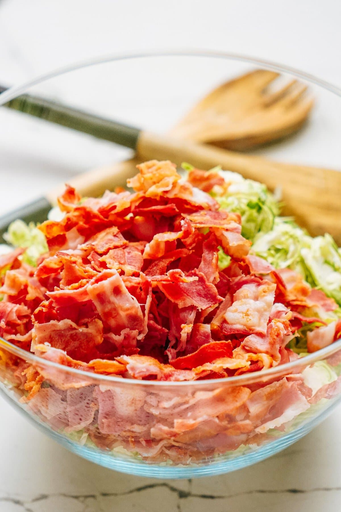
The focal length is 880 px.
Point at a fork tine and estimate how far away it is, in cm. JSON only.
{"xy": [293, 94], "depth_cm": 59.2}
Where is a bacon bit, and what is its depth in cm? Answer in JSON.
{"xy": [204, 355], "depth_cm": 41.0}
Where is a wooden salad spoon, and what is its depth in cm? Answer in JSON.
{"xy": [246, 112], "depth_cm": 62.8}
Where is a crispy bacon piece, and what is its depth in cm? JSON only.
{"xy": [153, 369], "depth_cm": 39.9}
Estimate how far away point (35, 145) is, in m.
0.595
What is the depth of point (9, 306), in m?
0.444
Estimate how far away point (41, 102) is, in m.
0.568
